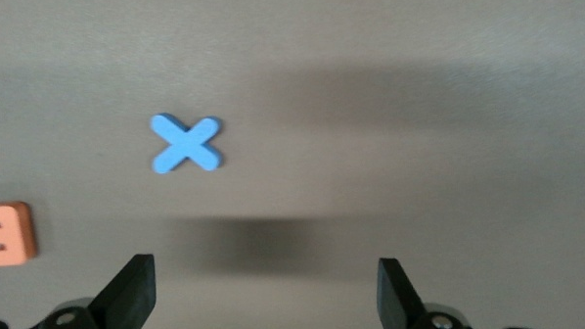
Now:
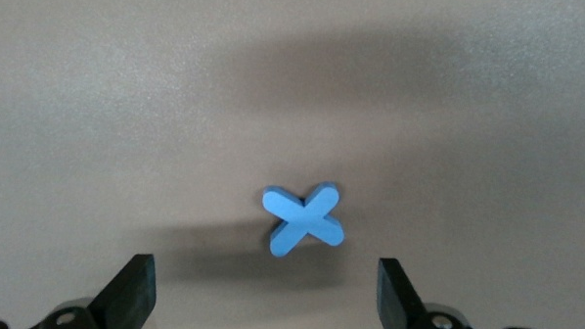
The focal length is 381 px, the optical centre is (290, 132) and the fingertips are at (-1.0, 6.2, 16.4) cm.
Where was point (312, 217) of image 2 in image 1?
[190, 142]
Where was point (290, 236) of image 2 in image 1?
[171, 158]
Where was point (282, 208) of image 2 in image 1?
[166, 131]
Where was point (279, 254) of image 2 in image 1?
[160, 171]
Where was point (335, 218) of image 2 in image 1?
[215, 150]
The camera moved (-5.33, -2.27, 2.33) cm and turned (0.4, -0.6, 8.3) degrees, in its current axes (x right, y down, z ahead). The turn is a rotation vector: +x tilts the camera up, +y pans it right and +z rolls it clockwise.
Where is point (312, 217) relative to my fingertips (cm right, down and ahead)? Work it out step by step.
In image 1: (190, 142)
Lens distortion: small
Without the rotation = (190, 142) rotated by (-0.4, 0.6, -8.3) degrees = (197, 159)
Disparity in x = 197 − 312 = -115 px
Pixels from centre = 197 − 290 = -93 px
Depth = (focal length × move right − pixels from centre × move ahead) / disparity = (381 × (-5.33) − (-93) × 2.33) / (-115) = (-2030.73 − (-216.69)) / (-115) = -1814.04 / (-115) = 15.8 cm
Right of the camera = (x − centre x) × depth / focal length = (312 − 290) × 15.8 / 381 = 0.9 cm
Down from the camera = (y − centre y) × depth / focal length = (217 − 132) × 15.8 / 381 = 3.5 cm
From the fingertips = (right, down, depth) − fingertips = (0.9, 3.5, 15.8) − (-1.0, 6.2, 16.4) = (1.9, -2.7, -0.6) cm
Is that point where the fingertips would close? no
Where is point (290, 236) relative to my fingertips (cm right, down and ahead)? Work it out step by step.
In image 1: (171, 158)
Lens distortion: small
Without the rotation = (171, 158) rotated by (-0.4, 0.6, -8.3) degrees = (180, 177)
Disparity in x = 180 − 290 = -110 px
Pixels from centre = 180 − 290 = -110 px
Depth = (focal length × move right − pixels from centre × move ahead) / disparity = (381 × (-5.33) − (-110) × 2.33) / (-110) = (-2030.73 − (-256.3)) / (-110) = -1774.43 / (-110) = 16.1 cm
Right of the camera = (x − centre x) × depth / focal length = (290 − 290) × 16.1 / 381 = 0.0 cm
Down from the camera = (y − centre y) × depth / focal length = (236 − 132) × 16.1 / 381 = 4.4 cm
From the fingertips = (right, down, depth) − fingertips = (0.0, 4.4, 16.1) − (-1.0, 6.2, 16.4) = (1.0, -1.8, -0.3) cm
Is that point where the fingertips would close? no
